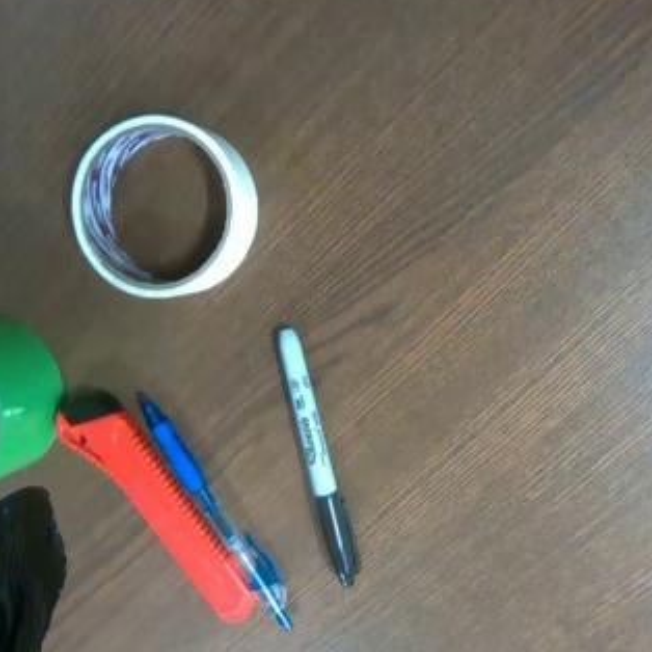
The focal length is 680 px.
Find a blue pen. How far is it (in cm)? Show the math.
Position in the image: (264, 578)
Opposite edges: (140, 396), (283, 604)
Size in pixels = sqrt((283 - 140)^2 + (604 - 396)^2) = 252 px
True size ≈ 13.5 cm
Depth = focal length * true size / size in pixels = 680 * 13.5 / 252 = 36.4 cm
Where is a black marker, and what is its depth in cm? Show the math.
Position in the image: (335, 520)
Opposite edges: (286, 327), (350, 583)
Size in pixels = sqrt((350 - 286)^2 + (583 - 327)^2) = 264 px
True size ≈ 13.7 cm
Depth = focal length * true size / size in pixels = 680 * 13.7 / 264 = 35.3 cm
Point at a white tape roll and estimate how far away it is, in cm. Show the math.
Position in the image: (113, 150)
Opposite edges: (71, 206), (256, 206)
Size in pixels = 256 - 71 = 185 px
True size ≈ 9.4 cm
Depth = focal length * true size / size in pixels = 680 * 9.4 / 185 = 34.6 cm
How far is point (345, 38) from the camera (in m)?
0.341
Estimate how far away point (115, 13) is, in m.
0.360
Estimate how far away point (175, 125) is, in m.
0.329
